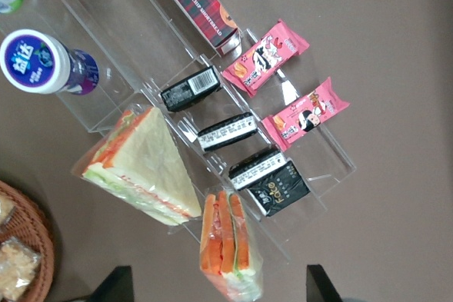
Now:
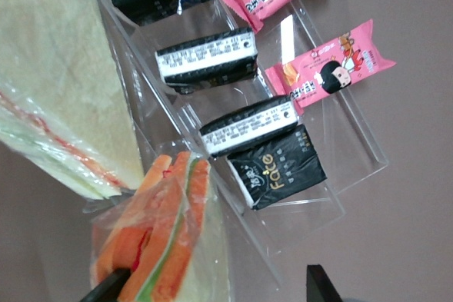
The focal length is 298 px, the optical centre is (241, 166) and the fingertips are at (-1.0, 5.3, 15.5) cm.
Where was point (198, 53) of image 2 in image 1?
[222, 132]
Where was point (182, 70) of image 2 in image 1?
[214, 143]
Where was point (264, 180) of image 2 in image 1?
[271, 198]
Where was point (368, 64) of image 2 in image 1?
[330, 109]
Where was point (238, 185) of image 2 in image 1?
[255, 203]
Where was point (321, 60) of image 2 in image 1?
[298, 111]
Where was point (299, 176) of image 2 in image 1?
[292, 192]
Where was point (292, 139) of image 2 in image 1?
[285, 171]
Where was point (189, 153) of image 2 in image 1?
[225, 191]
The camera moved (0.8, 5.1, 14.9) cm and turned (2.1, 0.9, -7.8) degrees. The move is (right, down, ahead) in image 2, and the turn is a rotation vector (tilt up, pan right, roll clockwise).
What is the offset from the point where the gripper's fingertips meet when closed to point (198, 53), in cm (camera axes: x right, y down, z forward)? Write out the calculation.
Same point in image 1: (222, 132)
Lens distortion: small
With the camera's turn undone = (222, 132) rotated by (-2.1, -0.9, 7.8) degrees = (221, 140)
Shift in y = 140 - 53 = 87 px
Pixels from centre = 140 - 166 = -26 px
Depth = (focal length * move down - pixels from centre * move ahead) / shift = (298 * 5.1 - (-26) * 14.9) / 87 = (1519.8 - (-387.4)) / 87 = 1907.2 / 87 = 21.9 cm
Right of the camera = (x - centre x) * depth / focal length = (198 - 241) * 21.9 / 298 = -3.2 cm
Down from the camera = (y - centre y) * depth / focal length = (53 - 166) * 21.9 / 298 = -8.3 cm
From the fingertips = (right, down, depth) - fingertips = (-3.2, -8.3, 21.9) - (-1.0, 5.3, 15.5) = (-2.2, -13.6, 6.4) cm
Between the fingers? no
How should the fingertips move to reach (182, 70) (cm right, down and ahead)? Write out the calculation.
Same point in image 1: (214, 143)
Lens distortion: small
With the camera's turn undone = (214, 143) rotated by (-2.1, -0.9, 7.8) degrees = (212, 150)
Shift in y = 150 - 70 = 80 px
Pixels from centre = 150 - 166 = -16 px
Depth = (focal length * move down - pixels from centre * move ahead) / shift = (298 * 5.1 - (-16) * 14.9) / 80 = (1519.8 - (-238.4)) / 80 = 1758.2 / 80 = 22.0 cm
Right of the camera = (x - centre x) * depth / focal length = (182 - 241) * 22.0 / 298 = -4.4 cm
Down from the camera = (y - centre y) * depth / focal length = (70 - 166) * 22.0 / 298 = -7.1 cm
From the fingertips = (right, down, depth) - fingertips = (-4.4, -7.1, 22.0) - (-1.0, 5.3, 15.5) = (-3.4, -12.4, 6.5) cm
Between the fingers? no
